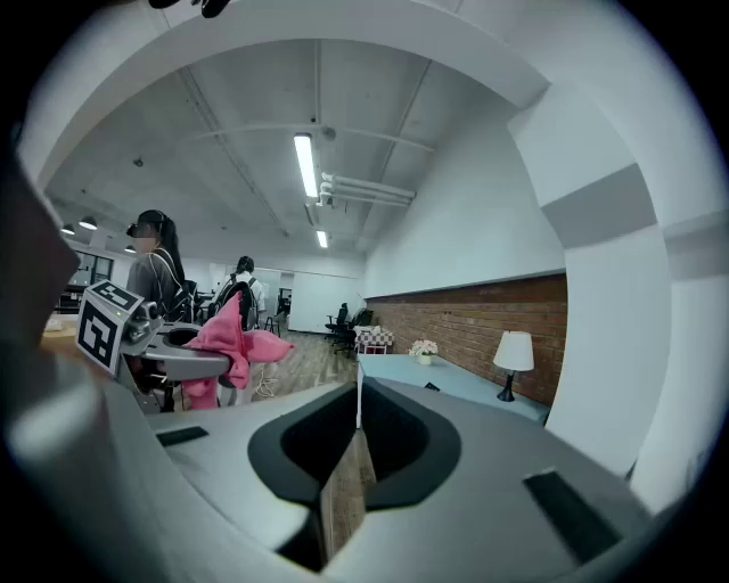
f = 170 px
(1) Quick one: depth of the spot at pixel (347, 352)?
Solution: About 3674 mm
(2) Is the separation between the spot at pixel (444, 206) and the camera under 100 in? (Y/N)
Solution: Y
